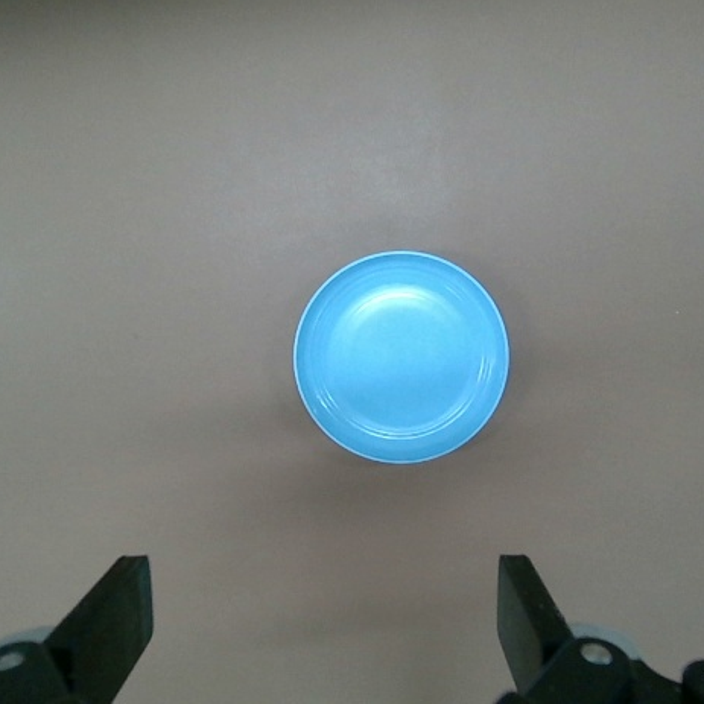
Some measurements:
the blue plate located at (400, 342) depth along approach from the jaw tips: 16 inches
